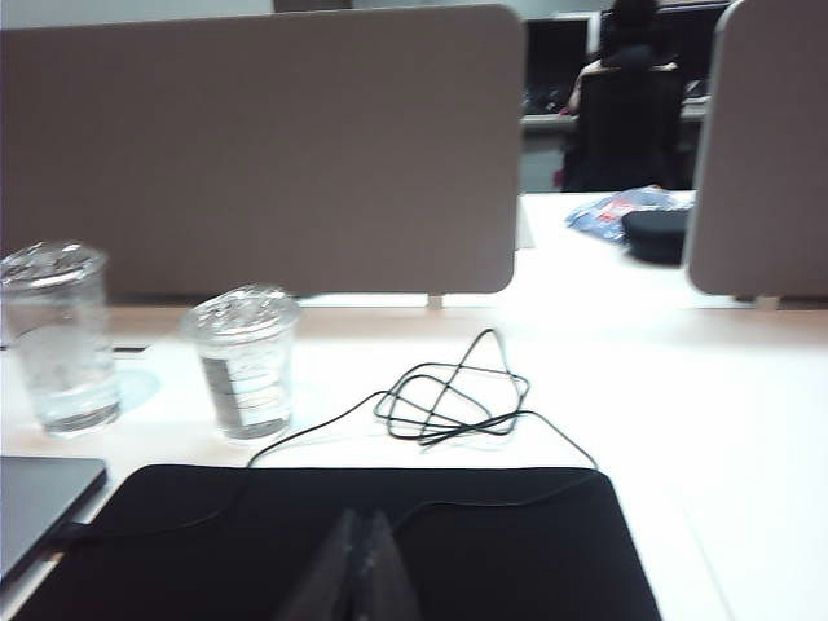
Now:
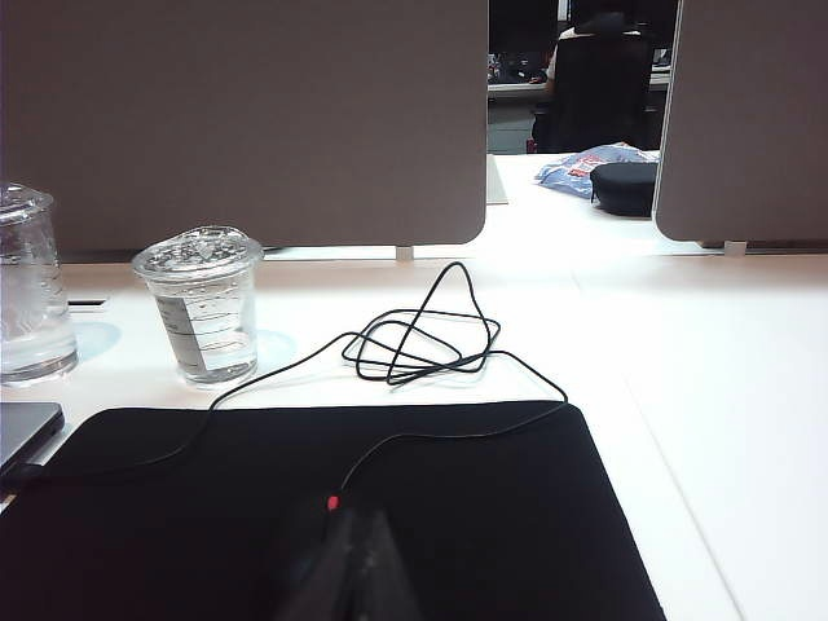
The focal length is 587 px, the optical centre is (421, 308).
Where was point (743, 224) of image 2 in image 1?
[776, 279]
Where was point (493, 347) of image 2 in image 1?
[522, 407]
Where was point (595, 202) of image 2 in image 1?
[626, 247]
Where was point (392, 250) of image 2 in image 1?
[423, 298]
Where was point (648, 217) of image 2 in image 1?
[680, 267]
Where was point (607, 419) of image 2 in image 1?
[638, 491]
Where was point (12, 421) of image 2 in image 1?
[58, 478]
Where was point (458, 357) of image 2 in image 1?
[488, 417]
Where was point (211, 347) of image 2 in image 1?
[249, 405]
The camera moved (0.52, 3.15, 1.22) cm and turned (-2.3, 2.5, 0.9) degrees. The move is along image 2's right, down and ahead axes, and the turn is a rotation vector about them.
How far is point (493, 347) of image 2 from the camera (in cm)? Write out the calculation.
Match in image 1: (522, 407)
Lens distortion: small
With the camera's turn undone = (522, 407) rotated by (2.3, -2.5, -0.9) degrees = (497, 381)
Parallax in y = 381 - 347 = 34 px
Pixels from centre = 381 - 308 = 73 px
Depth = (focal length * move down - pixels from centre * move ahead) / parallax = (587 * 3.15 - 73 * 1.22) / 34 = (1849.05 - 89.06) / 34 = 1759.99 / 34 = 51.8 cm
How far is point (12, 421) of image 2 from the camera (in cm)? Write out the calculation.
Match in image 1: (58, 478)
Lens distortion: small
With the camera's turn undone = (58, 478) rotated by (2.3, -2.5, -0.9) degrees = (29, 463)
Parallax in y = 463 - 421 = 42 px
Pixels from centre = 463 - 308 = 155 px
Depth = (focal length * move down - pixels from centre * move ahead) / parallax = (587 * 3.15 - 155 * 1.22) / 42 = (1849.05 - 189.1) / 42 = 1659.95 / 42 = 39.5 cm
